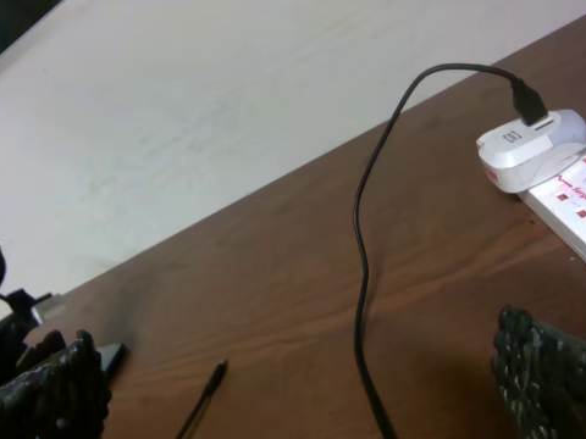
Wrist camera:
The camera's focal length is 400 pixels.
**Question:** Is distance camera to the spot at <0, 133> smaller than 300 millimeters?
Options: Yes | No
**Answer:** No

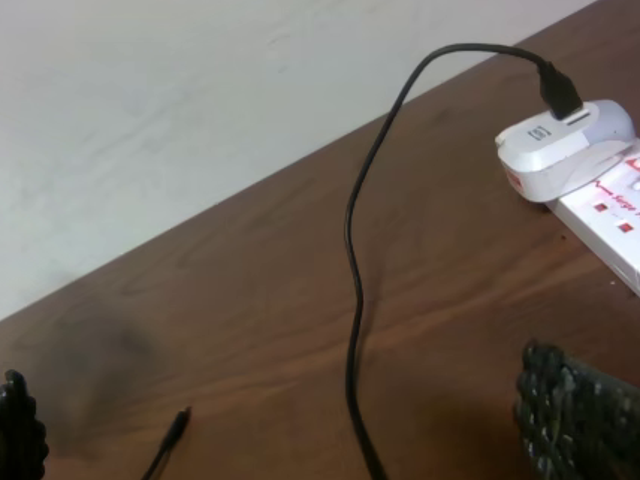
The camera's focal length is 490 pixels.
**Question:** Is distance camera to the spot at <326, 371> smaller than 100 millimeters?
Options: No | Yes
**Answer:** No

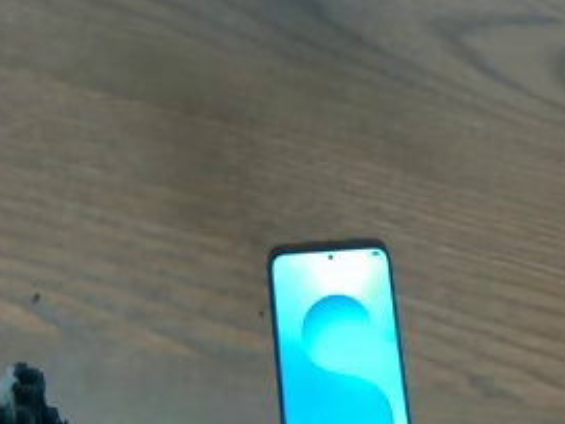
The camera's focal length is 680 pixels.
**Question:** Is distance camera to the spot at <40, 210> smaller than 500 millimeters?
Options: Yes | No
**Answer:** Yes

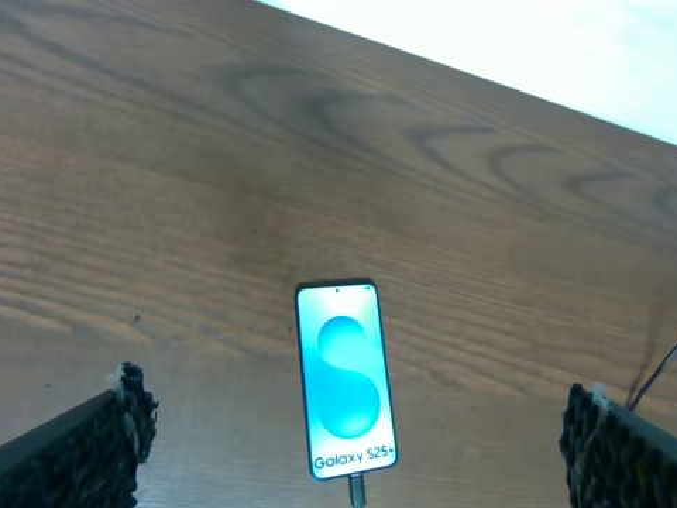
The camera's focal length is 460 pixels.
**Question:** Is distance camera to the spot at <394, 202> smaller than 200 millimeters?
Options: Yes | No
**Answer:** No

